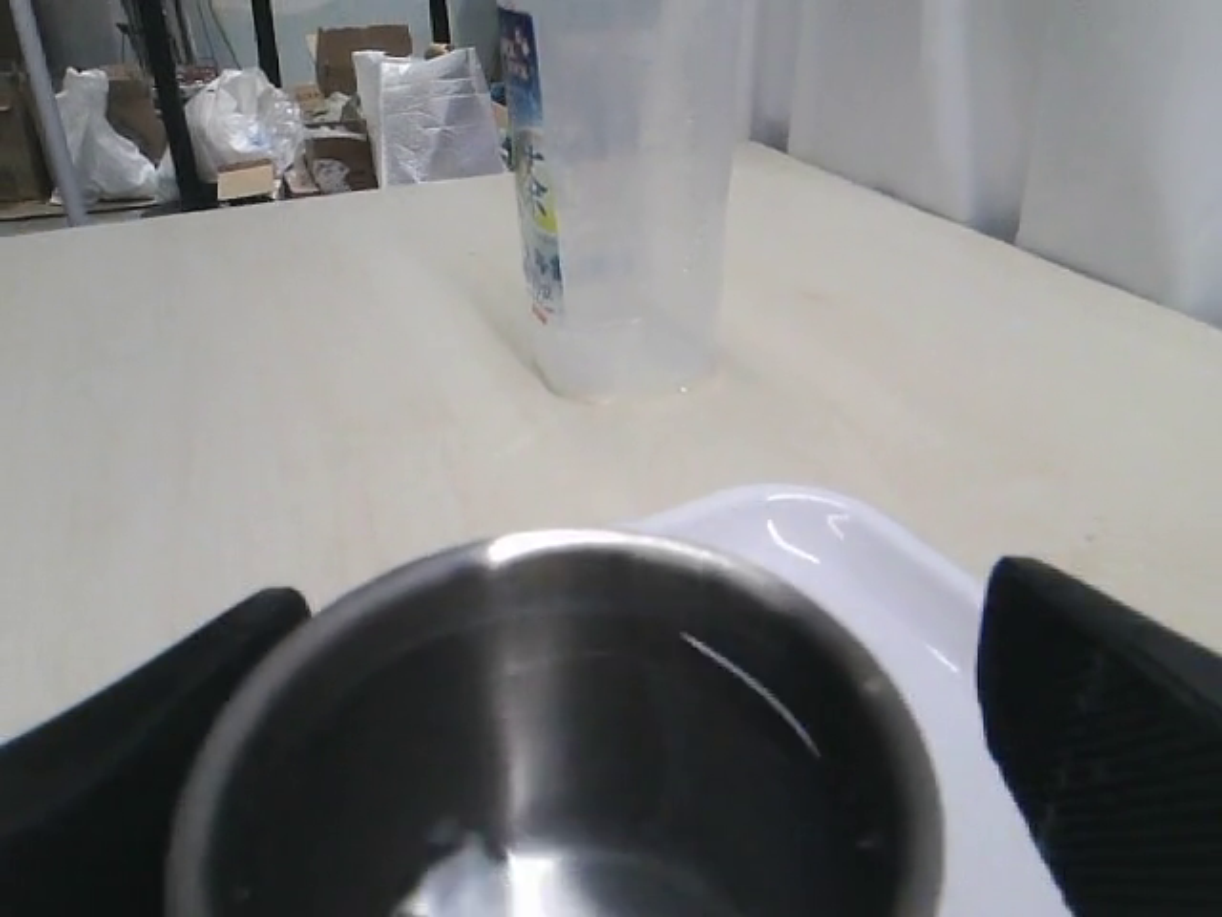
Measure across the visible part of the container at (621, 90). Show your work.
True size ≈ 6.8 cm
Edge pixels: (520, 200), (726, 200)
Size in the image = 726 - 520 = 206 px
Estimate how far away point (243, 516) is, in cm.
27.0
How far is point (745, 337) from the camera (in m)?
0.37
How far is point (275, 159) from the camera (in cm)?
283.4
